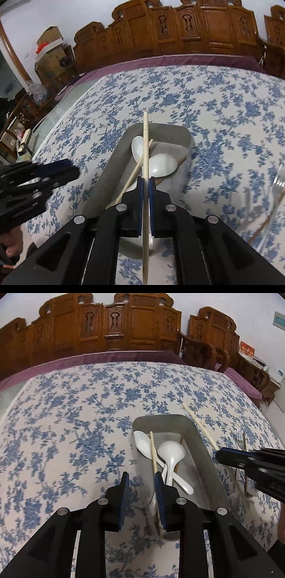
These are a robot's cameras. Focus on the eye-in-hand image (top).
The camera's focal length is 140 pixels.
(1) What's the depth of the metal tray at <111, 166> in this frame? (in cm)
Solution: 23 cm
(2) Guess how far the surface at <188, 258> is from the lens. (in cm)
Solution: 4 cm
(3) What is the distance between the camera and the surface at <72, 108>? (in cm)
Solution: 57 cm
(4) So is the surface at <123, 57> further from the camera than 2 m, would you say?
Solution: No
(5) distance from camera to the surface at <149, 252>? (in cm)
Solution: 15 cm
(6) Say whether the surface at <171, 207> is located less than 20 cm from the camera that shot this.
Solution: Yes
